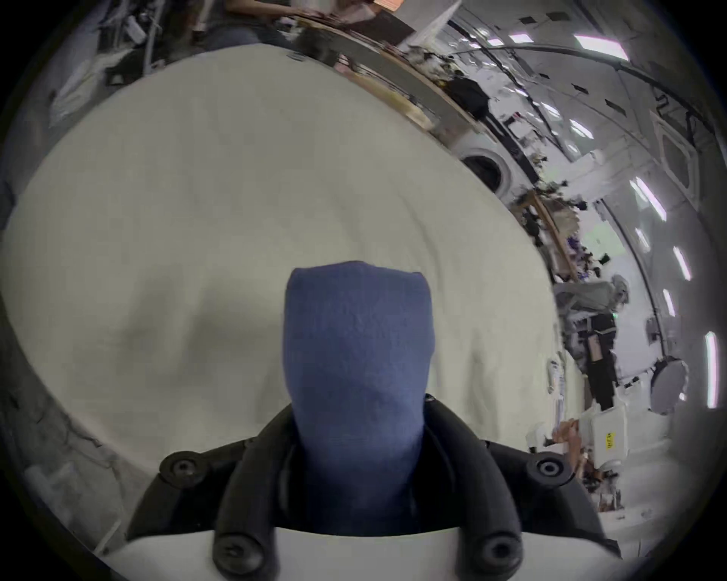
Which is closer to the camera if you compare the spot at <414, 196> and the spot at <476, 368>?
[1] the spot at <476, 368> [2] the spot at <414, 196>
[1]
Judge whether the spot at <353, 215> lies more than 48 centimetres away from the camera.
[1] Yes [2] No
[2]
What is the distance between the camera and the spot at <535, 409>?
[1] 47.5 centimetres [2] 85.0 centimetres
[1]
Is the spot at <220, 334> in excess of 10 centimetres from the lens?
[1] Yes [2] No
[1]
